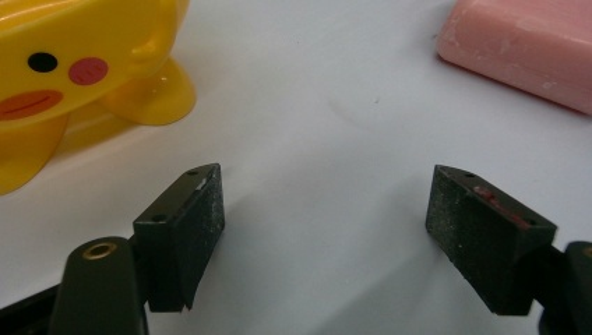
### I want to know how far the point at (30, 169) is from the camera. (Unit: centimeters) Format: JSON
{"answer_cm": 11}

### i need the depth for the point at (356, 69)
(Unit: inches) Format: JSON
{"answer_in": 5}

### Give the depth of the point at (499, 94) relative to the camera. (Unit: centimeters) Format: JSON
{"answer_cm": 13}

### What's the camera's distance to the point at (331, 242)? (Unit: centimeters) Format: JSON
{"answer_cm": 10}

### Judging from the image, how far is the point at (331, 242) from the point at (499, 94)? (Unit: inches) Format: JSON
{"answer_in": 4}

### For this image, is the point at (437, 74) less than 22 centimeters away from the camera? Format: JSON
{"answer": true}

